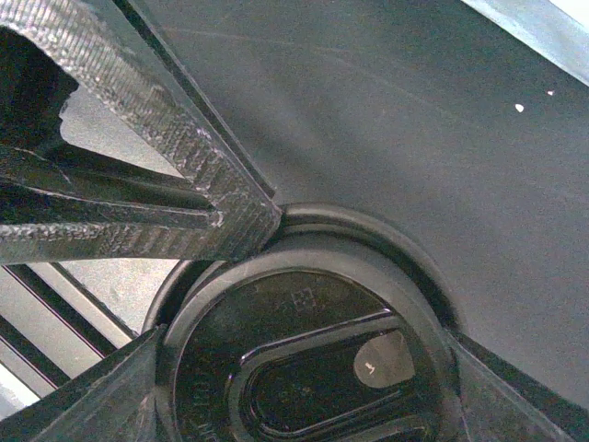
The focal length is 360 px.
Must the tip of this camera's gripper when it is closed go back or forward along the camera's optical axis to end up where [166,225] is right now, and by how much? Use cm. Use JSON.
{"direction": "back", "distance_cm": 1.8}

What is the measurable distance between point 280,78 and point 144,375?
0.151 metres

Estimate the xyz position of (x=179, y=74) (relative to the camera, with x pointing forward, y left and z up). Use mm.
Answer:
(85, 26, 35)

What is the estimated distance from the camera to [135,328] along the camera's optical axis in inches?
7.40

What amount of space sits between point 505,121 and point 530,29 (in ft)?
0.153

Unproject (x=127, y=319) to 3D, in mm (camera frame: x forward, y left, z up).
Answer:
(188, 86, -51)

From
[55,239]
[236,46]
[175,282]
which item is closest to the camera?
[55,239]

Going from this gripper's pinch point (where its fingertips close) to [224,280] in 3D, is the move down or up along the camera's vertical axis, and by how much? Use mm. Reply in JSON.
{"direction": "up", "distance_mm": 20}

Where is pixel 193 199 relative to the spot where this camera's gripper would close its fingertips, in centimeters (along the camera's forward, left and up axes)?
(0.7, 3.0, 4.0)

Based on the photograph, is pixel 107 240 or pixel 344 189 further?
pixel 344 189

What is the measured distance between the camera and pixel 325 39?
181mm

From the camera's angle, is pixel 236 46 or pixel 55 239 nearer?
pixel 55 239

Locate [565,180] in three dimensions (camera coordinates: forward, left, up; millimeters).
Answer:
(185, -143, 22)

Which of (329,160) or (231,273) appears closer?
(231,273)

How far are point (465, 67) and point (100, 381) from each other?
0.660ft

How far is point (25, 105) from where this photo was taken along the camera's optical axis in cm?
8.4

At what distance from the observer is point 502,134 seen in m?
0.184

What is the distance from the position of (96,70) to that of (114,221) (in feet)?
0.100

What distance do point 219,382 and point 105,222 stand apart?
4.5 cm

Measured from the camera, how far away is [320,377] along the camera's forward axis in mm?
85

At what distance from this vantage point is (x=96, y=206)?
0.076 meters

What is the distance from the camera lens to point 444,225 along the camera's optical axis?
0.611 ft

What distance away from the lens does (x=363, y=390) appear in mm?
84

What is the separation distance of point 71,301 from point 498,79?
24.9 cm

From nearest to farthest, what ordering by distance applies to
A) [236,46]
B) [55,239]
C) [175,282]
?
[55,239], [175,282], [236,46]

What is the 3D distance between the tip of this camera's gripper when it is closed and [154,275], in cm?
11.7

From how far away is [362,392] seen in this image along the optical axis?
84 millimetres
